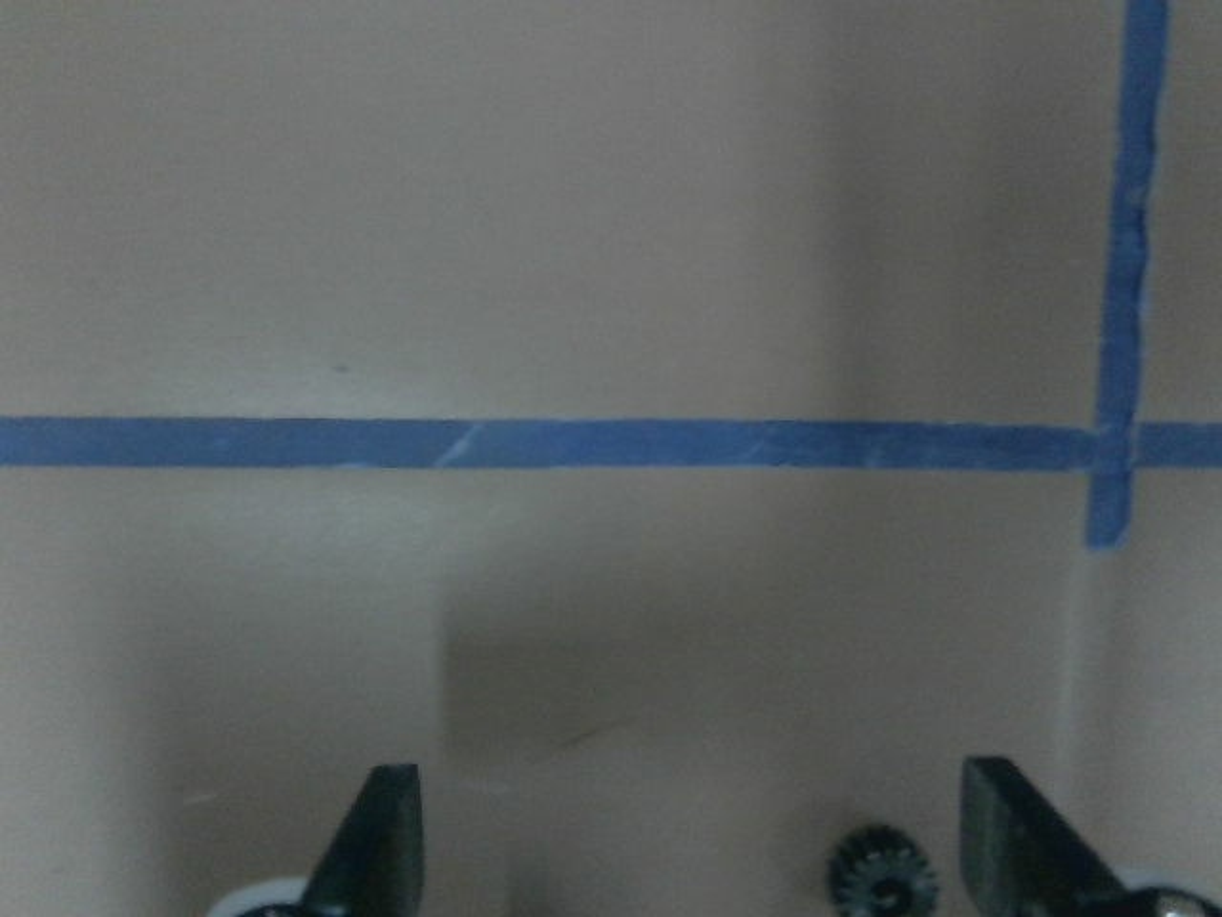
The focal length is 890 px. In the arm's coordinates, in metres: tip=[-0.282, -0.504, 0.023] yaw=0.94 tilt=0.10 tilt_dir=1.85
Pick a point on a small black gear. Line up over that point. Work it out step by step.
Small black gear: at (881, 877)
Spot straight below the gripper: (667, 726)
Error right in the image ≈ 0.045 m
Error up in the image ≈ -0.034 m
Image right, in the arm's axes = (cos(yaw), sin(yaw)) = (cos(0.94), sin(0.94)) = (0.590, 0.808)
Image up, in the arm's axes = (-sin(yaw), cos(yaw)) = (-0.808, 0.590)
Move = error right × image right + error up × image up = 0.045 × (0.590, 0.808) + (-0.034) × (-0.808, 0.590) = (0.054, 0.016) m
Target = tip + move = (-0.282, -0.504) + (0.054, 0.016) = (-0.228, -0.488) m
Distance to move = √(0.054² + 0.016²) = 0.056 m
Already lined up (within 0.02 m)? 0.056 ≥ 0.02, so no
